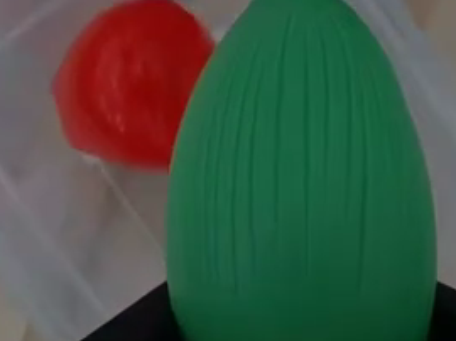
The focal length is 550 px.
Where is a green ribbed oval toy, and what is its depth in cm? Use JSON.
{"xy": [303, 225], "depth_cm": 7.8}
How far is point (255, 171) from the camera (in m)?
0.080
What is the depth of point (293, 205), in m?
0.078
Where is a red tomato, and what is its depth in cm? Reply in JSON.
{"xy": [141, 49], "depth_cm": 15.7}
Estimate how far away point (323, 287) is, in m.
0.078
